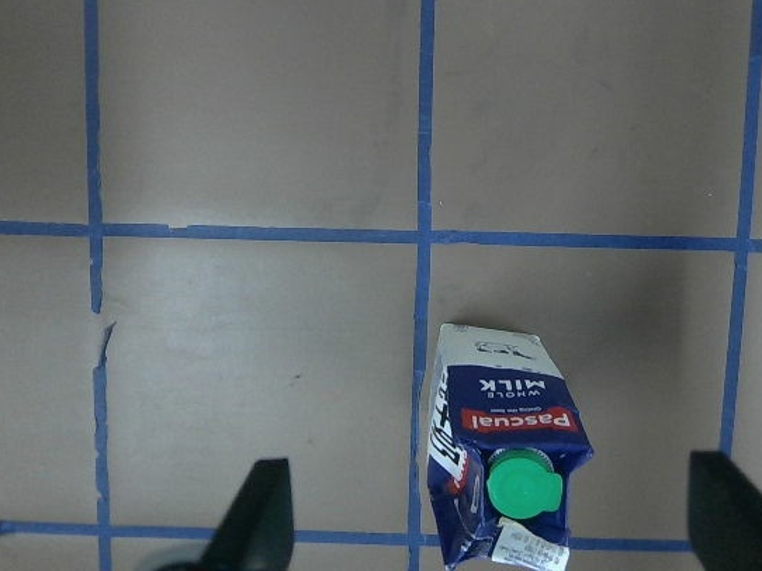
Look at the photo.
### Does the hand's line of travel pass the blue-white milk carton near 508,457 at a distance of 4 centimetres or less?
No

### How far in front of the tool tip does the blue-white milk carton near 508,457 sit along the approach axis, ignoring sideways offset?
Around 5.6 inches

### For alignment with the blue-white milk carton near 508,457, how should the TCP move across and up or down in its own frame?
0.8 inches to the right, then 2.4 inches down

